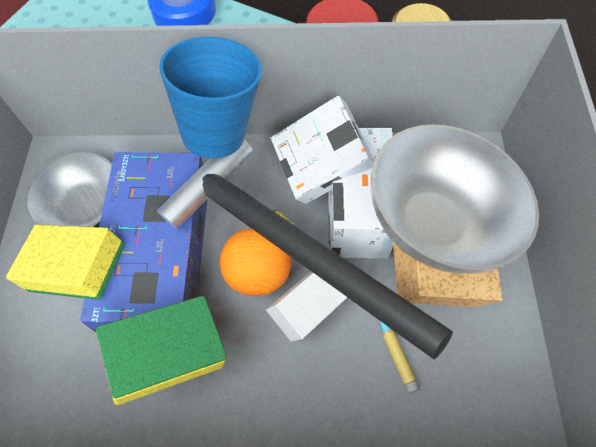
Query: What is the depth separation between the sponge seen at <67, 261> and the spot at <516, 269>, the farther of the two? In cm, please. A rough figure will do.
Result: 9
Query: Is the hammer seen at <304, 250> in excess of 90 centimetres from the lens? (Y/N)
Result: N
Query: Depth of the bowl seen at <452, 199> from the viewer? In cm, please. A rough figure will do.
Result: 45
Query: What depth does the camera see the cup seen at <211, 78> at? In cm, please. A rough figure will do.
Result: 48
Query: which is deeper the spot at <269, 370> or the spot at <249, 133>
Result: spot at <249, 133>
Query: What's the as-the-crow-flies distance from the sponge seen at <67, 261> to the hammer seen at <304, 250>? In cm, please. A rough figure will do.
Result: 22
Query: From the camera's point of view, is the spot at <503, 318> more than 100 centimetres away? (Y/N)
Result: N
